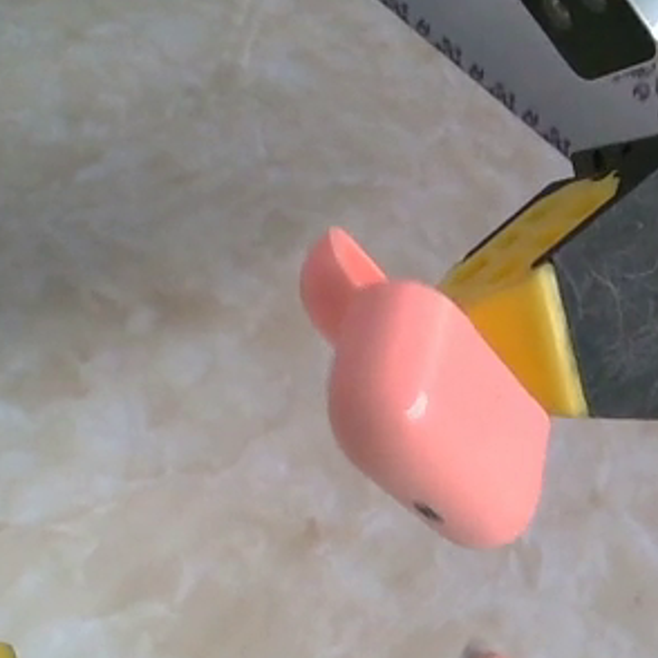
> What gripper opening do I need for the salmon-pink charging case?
Roughly 1.2 in.
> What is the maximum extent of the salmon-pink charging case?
Roughly 2.5 in.
